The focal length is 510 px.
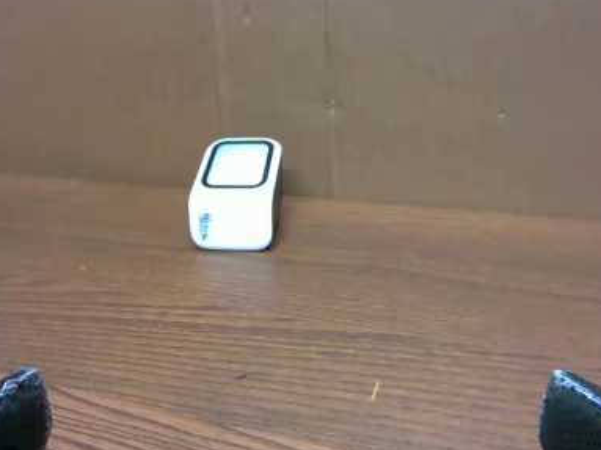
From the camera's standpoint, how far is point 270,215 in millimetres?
523

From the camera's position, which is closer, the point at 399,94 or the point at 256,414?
the point at 256,414

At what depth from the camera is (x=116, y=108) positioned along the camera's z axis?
721 mm

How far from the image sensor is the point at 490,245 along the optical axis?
533mm

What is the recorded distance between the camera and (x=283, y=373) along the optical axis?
0.372 meters

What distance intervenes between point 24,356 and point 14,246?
222 mm

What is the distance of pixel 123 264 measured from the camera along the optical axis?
528 millimetres

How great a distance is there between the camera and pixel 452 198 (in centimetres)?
62.0

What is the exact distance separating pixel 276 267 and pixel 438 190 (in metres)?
0.237

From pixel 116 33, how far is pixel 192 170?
8.16 inches

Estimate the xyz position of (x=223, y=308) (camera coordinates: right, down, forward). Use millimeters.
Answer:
(-68, 73, 449)

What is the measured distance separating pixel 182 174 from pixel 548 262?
484 mm

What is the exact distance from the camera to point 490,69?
1.796 ft

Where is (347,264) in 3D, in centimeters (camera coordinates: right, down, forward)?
(4.7, 3.9, 50.8)

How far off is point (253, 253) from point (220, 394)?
0.200 meters

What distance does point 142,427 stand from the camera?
33.2 cm

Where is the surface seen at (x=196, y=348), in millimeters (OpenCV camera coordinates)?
(-81, 97, 402)

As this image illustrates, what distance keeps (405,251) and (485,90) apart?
20.2cm

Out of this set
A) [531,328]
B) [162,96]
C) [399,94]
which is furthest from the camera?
[162,96]

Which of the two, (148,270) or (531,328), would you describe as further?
(148,270)

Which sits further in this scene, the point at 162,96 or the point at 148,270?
the point at 162,96

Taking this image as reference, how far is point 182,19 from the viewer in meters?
0.629

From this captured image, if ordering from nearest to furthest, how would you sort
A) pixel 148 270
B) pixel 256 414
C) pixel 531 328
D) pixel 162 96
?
pixel 256 414
pixel 531 328
pixel 148 270
pixel 162 96
